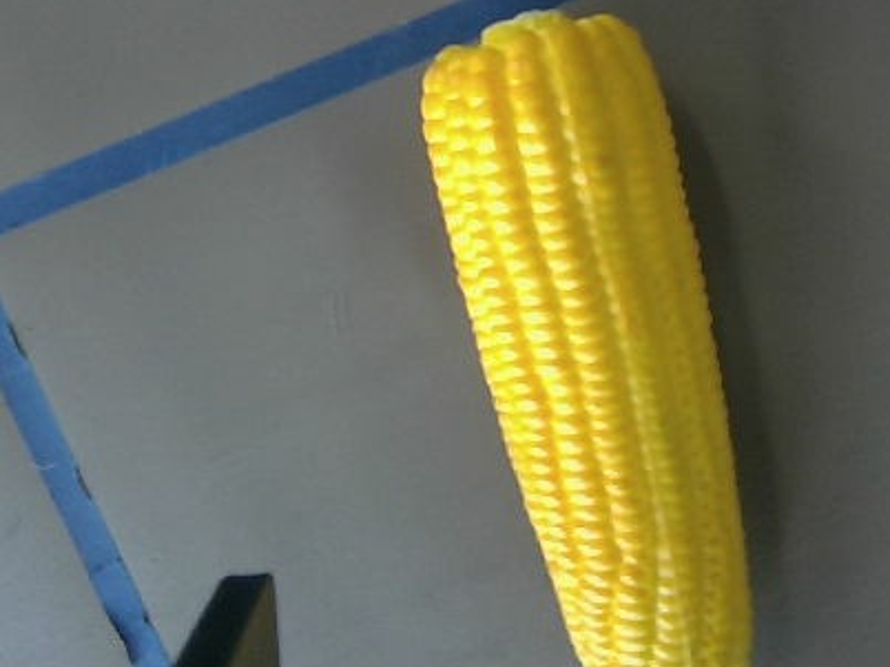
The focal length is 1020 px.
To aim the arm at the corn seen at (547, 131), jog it 0.3 cm left and 7.1 cm up.
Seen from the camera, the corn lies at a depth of 20.8 cm.
